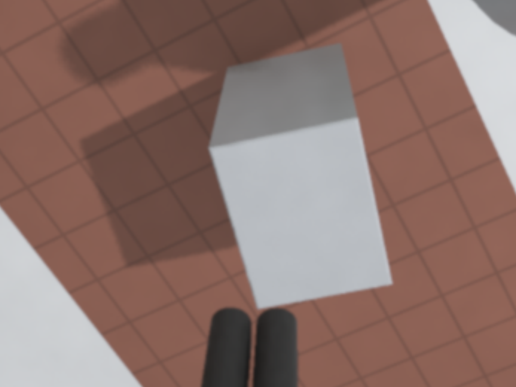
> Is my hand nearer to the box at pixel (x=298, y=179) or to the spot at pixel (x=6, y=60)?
The box at pixel (x=298, y=179).
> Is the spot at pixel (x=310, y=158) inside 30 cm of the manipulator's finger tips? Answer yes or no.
Yes.
